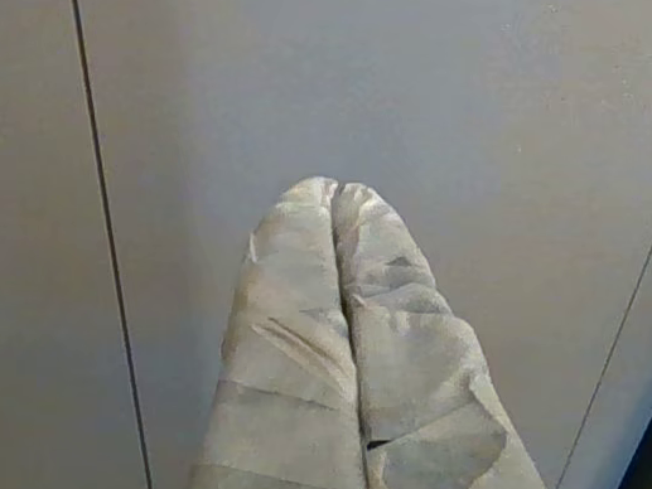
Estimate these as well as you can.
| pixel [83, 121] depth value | 72 cm |
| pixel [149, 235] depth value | 80 cm |
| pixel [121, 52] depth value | 67 cm |
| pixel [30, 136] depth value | 73 cm |
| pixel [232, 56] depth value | 68 cm |
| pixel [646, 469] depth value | 100 cm |
